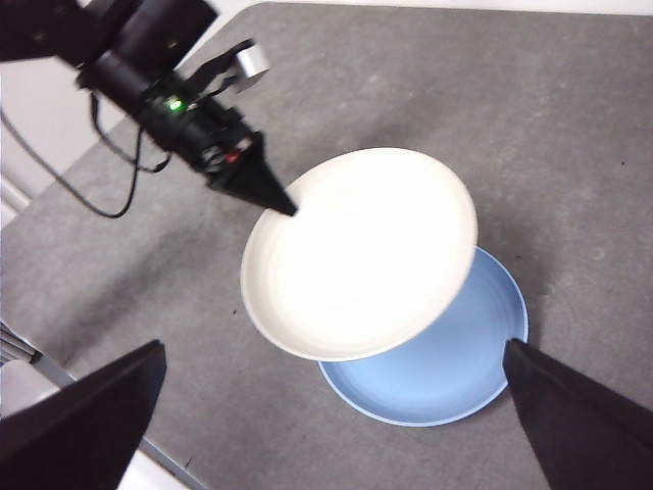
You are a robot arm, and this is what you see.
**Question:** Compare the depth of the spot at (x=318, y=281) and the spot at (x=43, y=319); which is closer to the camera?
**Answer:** the spot at (x=318, y=281)

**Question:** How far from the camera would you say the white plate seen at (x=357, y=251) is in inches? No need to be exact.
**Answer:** around 15 in

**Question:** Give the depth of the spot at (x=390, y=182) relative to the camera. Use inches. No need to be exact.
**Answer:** around 15 in

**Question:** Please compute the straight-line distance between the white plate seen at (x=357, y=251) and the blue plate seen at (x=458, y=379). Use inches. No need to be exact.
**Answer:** around 6 in

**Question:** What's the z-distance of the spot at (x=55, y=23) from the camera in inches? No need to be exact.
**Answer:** around 12 in

